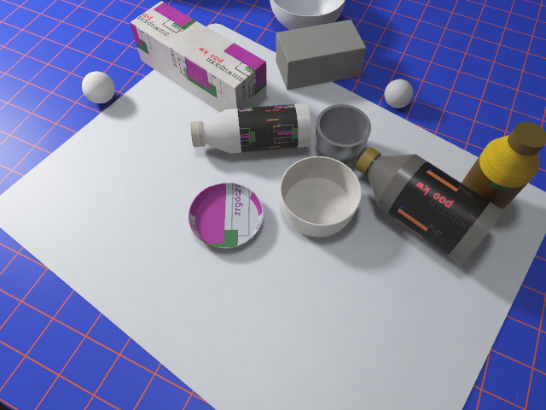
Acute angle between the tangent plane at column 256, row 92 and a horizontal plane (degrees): 90 deg
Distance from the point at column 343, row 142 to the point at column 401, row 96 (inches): 4 inches
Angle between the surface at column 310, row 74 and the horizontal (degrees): 90 deg
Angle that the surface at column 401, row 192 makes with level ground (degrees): 48 deg
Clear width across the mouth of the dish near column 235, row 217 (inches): 3 inches
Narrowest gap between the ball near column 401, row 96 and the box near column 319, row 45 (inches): 2 inches
